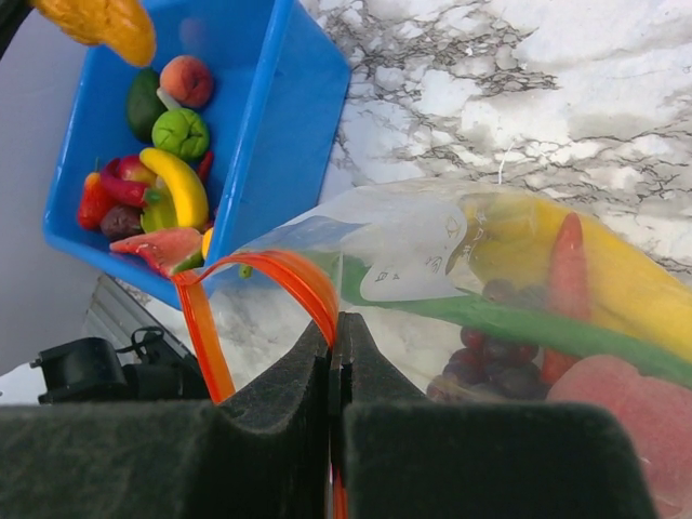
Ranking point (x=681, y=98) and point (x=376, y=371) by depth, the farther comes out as point (x=681, y=98).
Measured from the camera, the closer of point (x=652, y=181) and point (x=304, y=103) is point (x=652, y=181).
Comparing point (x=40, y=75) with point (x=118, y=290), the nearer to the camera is point (x=40, y=75).
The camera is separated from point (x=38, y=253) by 69 cm.
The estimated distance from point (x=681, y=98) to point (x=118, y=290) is 72 cm.
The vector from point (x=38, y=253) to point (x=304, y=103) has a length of 50 cm.
